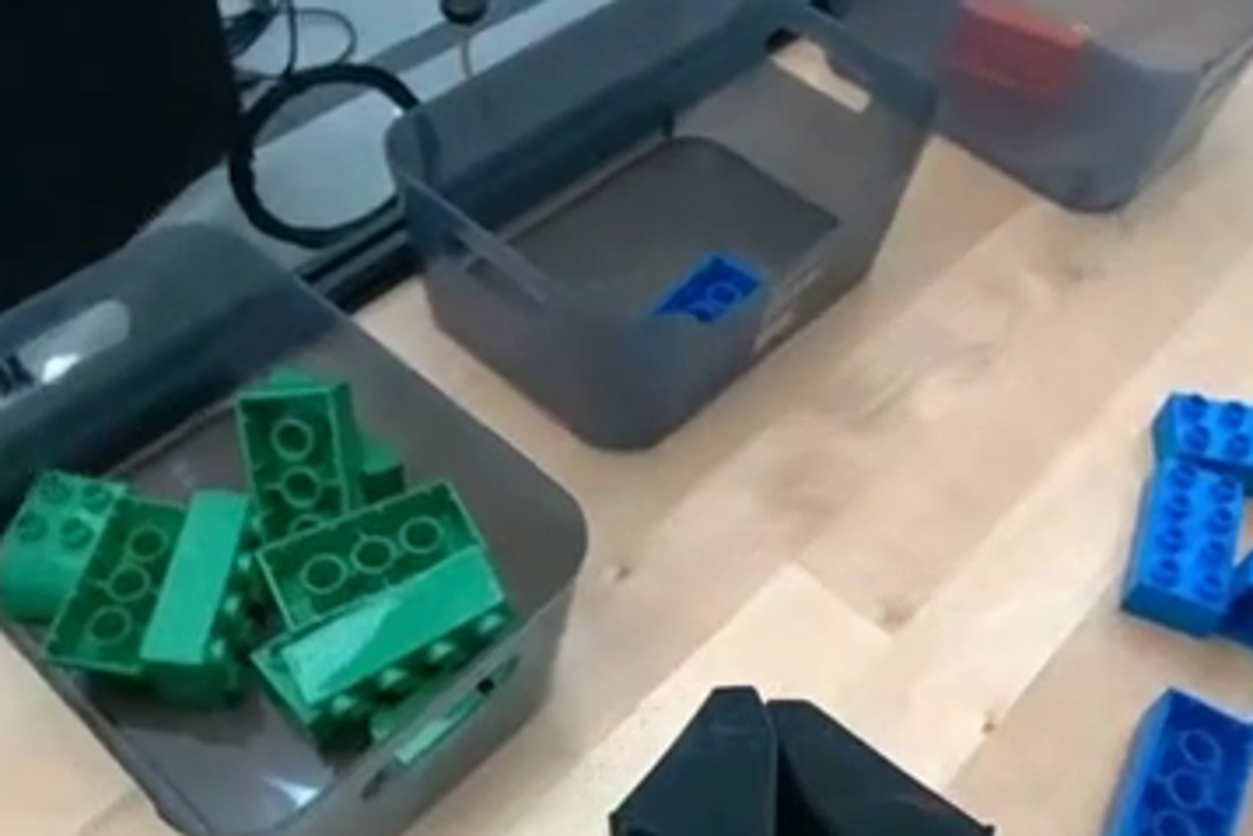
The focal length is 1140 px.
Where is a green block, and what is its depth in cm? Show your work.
Position in the image: (68, 501)
Edge pixels: (7, 616), (87, 476)
Size in pixels = √((87 − 7)² + (616 − 476)²) = 161 px
True size ≈ 5.3 cm
Distance from the camera = focal length × true size / size in pixels = 1140 × 5.3 / 161 = 37.5 cm
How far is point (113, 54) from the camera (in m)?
1.409
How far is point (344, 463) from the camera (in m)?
0.366
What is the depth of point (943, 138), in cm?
56.9
